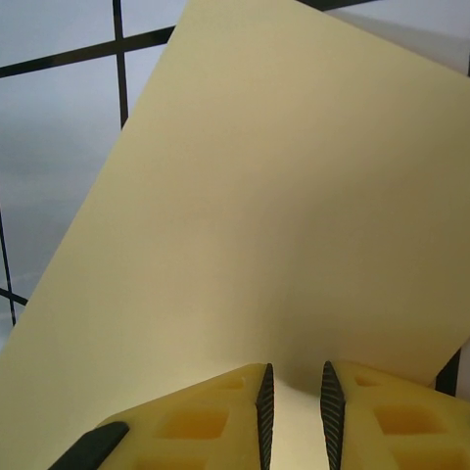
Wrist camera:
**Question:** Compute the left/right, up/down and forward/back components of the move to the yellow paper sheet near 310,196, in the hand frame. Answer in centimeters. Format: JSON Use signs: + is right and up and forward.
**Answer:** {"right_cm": 0.2, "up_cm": 4.2, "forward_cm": 1.4}

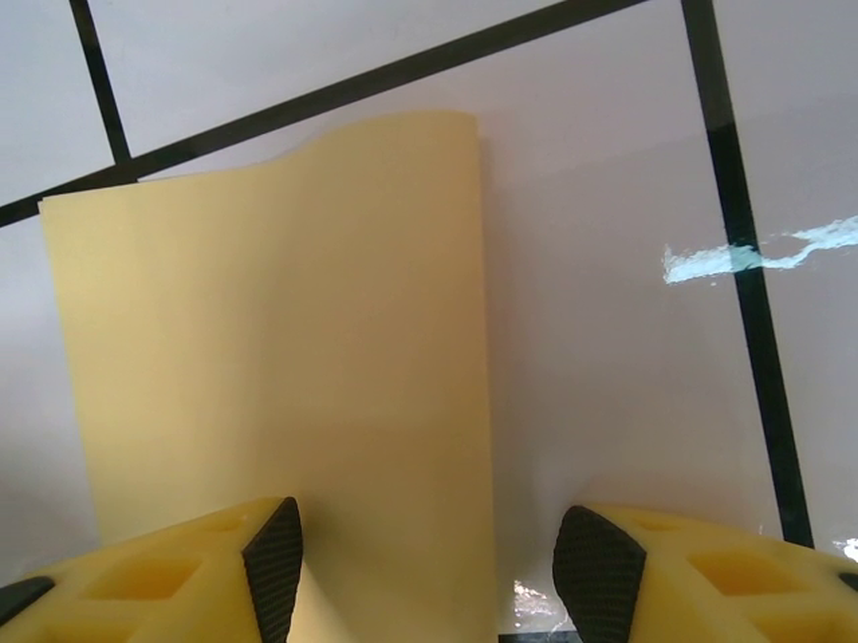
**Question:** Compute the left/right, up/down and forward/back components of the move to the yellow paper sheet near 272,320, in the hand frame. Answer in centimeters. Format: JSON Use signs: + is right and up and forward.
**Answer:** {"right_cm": -2.9, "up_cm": 3.3, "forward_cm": 1.3}

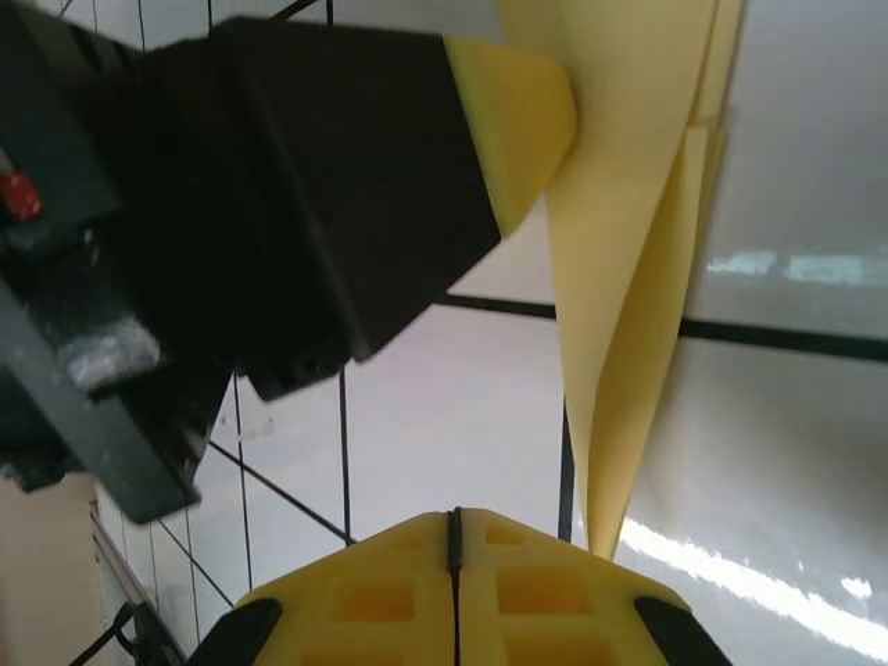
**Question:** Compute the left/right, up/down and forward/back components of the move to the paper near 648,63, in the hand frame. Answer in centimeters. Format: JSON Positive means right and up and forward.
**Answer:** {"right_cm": 3.8, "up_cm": 7.3, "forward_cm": 5.3}

